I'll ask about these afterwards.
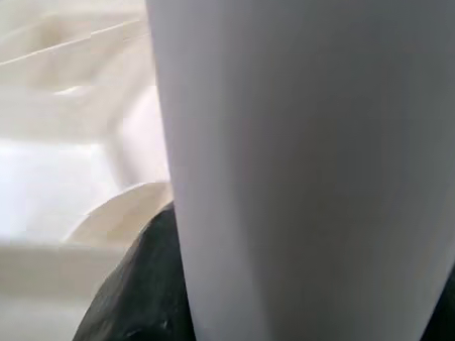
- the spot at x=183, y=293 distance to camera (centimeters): 6
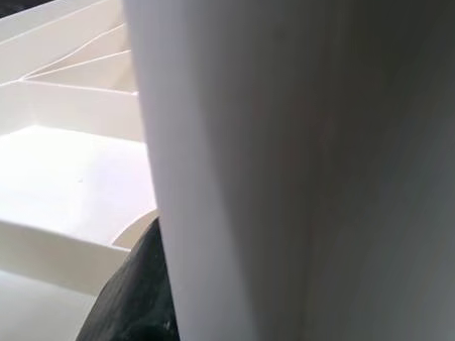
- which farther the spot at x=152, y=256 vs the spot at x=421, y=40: spot at x=152, y=256
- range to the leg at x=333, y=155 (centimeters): 5
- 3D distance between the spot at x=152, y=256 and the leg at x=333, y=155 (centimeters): 4
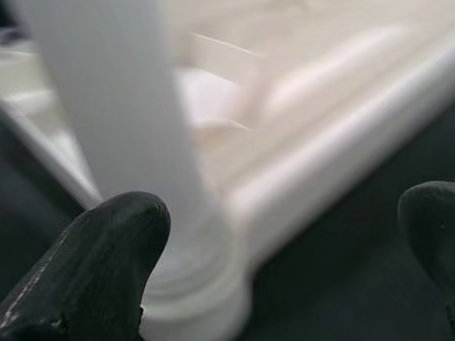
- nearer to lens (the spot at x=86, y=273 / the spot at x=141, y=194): spot at x=86, y=273
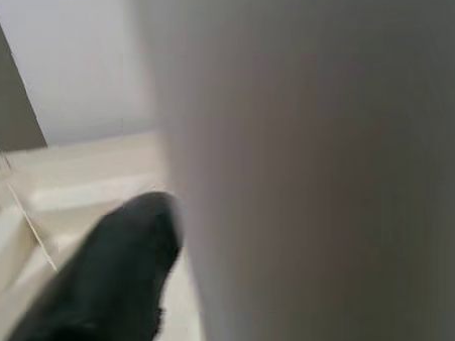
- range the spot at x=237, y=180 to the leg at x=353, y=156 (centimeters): 2
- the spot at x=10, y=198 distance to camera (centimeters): 49
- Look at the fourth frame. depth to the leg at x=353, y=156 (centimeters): 6
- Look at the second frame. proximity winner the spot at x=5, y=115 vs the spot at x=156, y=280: spot at x=156, y=280
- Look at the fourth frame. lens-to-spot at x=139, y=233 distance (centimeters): 8
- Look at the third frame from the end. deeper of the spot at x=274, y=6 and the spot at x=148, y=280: spot at x=148, y=280
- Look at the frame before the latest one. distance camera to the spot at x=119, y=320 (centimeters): 7
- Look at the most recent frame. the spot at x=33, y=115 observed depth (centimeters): 60
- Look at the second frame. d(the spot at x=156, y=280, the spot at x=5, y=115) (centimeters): 26
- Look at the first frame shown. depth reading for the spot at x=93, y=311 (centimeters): 6
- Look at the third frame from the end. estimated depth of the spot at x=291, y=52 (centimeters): 5
